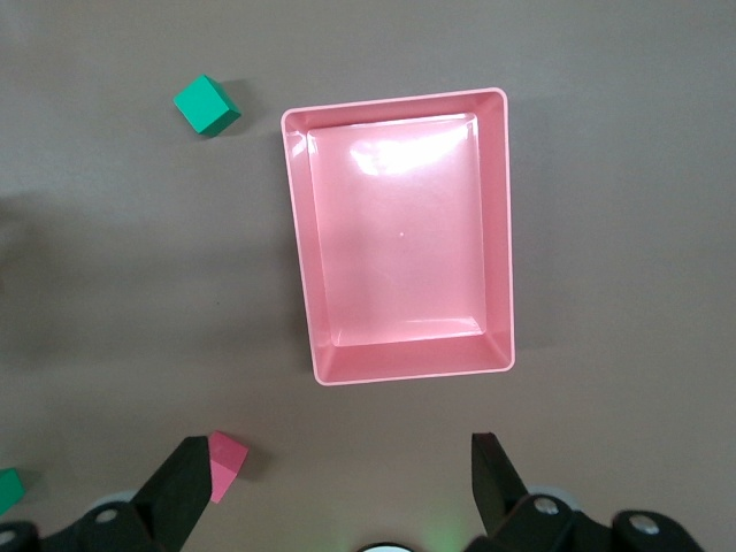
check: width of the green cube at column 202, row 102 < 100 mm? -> yes
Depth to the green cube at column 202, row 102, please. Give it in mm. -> 516 mm
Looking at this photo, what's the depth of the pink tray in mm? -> 578 mm
